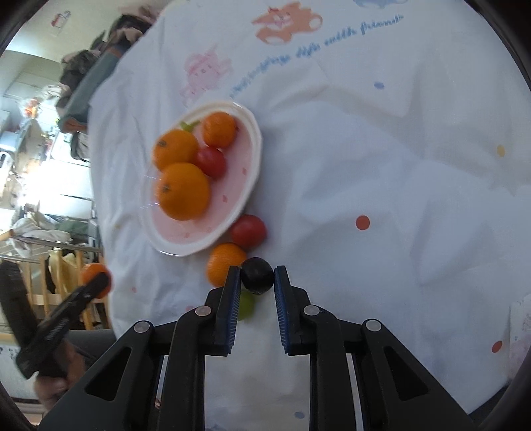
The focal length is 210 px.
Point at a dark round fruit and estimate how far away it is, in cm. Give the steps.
Pixel: (256, 276)
Edges: (246, 260), (267, 291)
Apparent span = √((267 - 246)² + (291 - 260)²) = 37 px
Real span ≈ 2.3 cm
Distance from the camera = focal length · real span / apparent span = 210 · 2.3 / 37 = 13.1 cm
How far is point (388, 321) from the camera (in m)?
0.11
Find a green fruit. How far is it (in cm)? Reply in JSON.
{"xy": [247, 307], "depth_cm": 16.9}
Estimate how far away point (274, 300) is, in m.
0.17
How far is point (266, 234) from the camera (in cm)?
18.0
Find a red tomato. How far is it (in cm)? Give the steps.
Pixel: (249, 231)
Edges: (236, 245), (261, 219)
Apparent span = √((261 - 236)² + (245 - 219)²) = 36 px
Real span ≈ 3.1 cm
Distance from the camera = focal length · real span / apparent span = 210 · 3.1 / 36 = 18.1 cm
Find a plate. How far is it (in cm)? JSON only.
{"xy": [247, 133], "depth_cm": 20.2}
